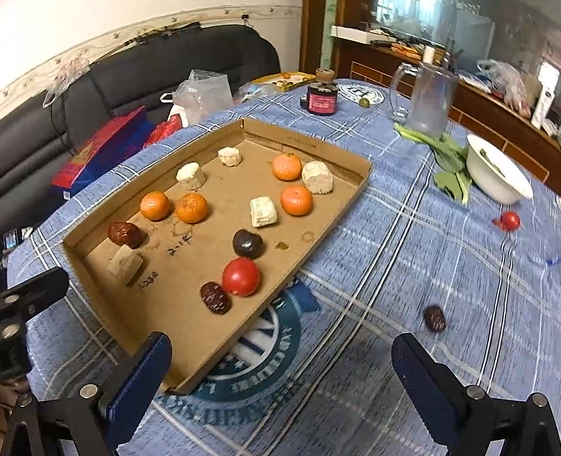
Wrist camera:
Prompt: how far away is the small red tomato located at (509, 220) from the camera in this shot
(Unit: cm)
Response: It's roughly 28.6 cm from the lens.

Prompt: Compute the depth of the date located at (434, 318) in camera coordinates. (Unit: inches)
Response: That's 7.6 in.

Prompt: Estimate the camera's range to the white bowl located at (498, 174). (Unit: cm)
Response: 28.8 cm, roughly.

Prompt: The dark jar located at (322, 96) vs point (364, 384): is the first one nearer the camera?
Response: No

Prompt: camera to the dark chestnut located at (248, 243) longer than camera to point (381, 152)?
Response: No

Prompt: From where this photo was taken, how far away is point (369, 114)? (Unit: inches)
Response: Depth: 19.4 in.

